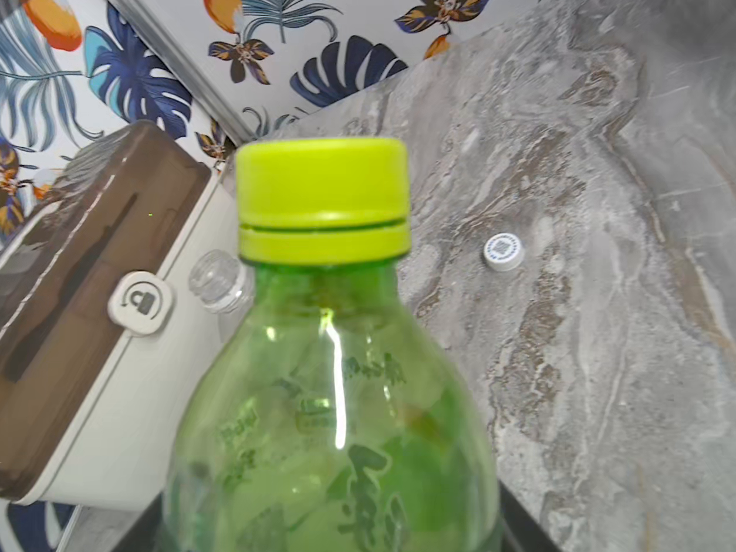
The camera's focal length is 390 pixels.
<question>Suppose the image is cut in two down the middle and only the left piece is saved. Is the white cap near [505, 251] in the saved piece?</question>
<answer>no</answer>
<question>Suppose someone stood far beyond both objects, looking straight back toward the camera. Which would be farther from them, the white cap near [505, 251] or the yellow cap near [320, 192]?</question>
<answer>the yellow cap</answer>
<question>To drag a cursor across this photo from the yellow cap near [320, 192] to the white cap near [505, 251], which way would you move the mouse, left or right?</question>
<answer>right</answer>
